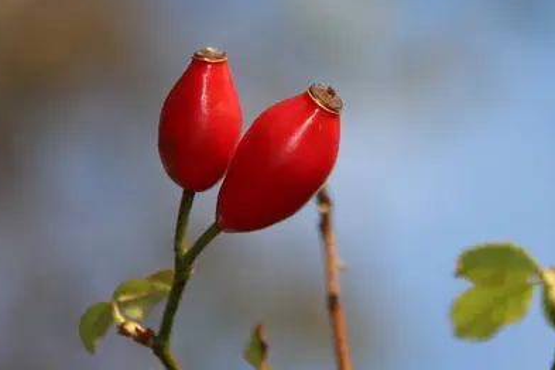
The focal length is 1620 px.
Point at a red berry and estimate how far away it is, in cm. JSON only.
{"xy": [281, 161], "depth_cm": 21.1}
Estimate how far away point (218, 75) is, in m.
0.227
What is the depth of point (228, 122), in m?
0.224
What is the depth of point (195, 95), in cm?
22.4
